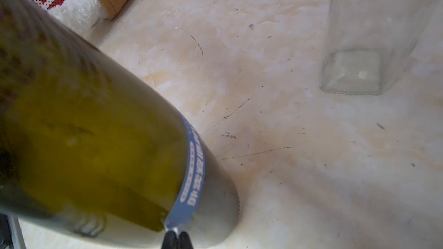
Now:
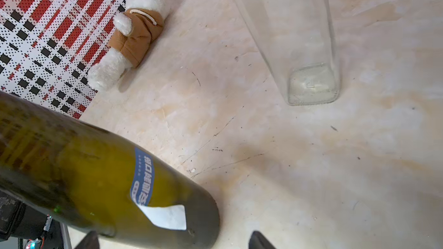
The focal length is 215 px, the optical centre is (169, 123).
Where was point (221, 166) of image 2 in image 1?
[234, 157]
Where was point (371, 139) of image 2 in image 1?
[427, 144]
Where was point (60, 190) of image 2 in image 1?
moved
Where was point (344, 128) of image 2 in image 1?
[393, 128]
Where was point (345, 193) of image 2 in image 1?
[397, 204]
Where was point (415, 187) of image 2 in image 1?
out of view
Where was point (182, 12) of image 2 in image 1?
out of view
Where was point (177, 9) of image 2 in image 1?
out of view
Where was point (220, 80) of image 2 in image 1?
[230, 50]
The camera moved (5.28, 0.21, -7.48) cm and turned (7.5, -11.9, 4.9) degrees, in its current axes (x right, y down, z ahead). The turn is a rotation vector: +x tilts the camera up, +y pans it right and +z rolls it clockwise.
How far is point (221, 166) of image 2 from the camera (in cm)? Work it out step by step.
Match in image 1: (234, 157)
Lens distortion: small
Without the rotation = (234, 157) rotated by (-7.5, 11.9, -4.9) degrees = (294, 183)
Parallax in x = 294 - 221 = 73 px
Pixels from centre = 294 - 169 = 125 px
Depth = (focal length * move right - pixels from centre * move ahead) / parallax = (215 * 5.28 - 125 * (-7.48)) / 73 = (1135.2 - (-935)) / 73 = 2070.2 / 73 = 28.4 cm
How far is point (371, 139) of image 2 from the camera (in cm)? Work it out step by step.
Match in image 1: (427, 144)
Lens distortion: small
Without the rotation = (427, 144) rotated by (-7.5, 11.9, -4.9) degrees = (585, 153)
Parallax in x = 585 - 371 = 214 px
Pixels from centre = 585 - 169 = 416 px
Depth = (focal length * move right - pixels from centre * move ahead) / parallax = (215 * 5.28 - 416 * (-7.48)) / 214 = (1135.2 - (-3111.68)) / 214 = 4246.88 / 214 = 19.8 cm
